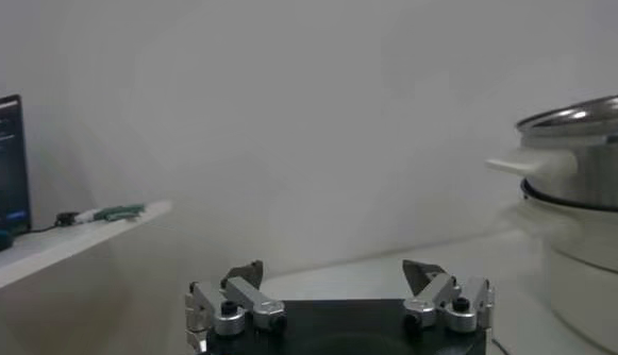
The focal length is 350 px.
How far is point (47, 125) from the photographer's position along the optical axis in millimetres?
721

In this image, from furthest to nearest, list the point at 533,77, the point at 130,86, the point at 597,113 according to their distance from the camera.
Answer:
the point at 130,86
the point at 533,77
the point at 597,113

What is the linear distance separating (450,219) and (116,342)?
77.4 centimetres

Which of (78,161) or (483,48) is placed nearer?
(483,48)

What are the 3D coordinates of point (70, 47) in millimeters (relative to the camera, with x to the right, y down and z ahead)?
(-465, -254, 691)

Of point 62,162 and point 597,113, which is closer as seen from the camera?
point 597,113

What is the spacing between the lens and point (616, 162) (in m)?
0.26

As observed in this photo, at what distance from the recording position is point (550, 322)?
379 millimetres

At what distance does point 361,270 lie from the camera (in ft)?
2.09

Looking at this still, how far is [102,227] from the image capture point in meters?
0.46

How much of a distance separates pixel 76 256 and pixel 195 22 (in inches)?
21.86

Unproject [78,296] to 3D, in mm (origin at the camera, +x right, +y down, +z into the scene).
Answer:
(-512, 263, 773)

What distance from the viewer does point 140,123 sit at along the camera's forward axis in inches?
27.53

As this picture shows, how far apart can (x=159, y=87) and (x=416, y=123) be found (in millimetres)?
497

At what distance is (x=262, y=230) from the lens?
0.71 metres

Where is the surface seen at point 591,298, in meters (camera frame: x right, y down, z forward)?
(0.263, 0.112, 0.313)

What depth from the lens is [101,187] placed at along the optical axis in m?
0.73

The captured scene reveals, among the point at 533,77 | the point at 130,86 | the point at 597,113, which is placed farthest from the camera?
the point at 130,86

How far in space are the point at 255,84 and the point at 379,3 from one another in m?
0.27

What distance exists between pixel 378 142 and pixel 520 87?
10.63 inches

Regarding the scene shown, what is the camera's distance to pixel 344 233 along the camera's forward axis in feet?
2.27

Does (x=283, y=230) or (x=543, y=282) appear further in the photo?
(x=283, y=230)

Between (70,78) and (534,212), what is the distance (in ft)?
2.68
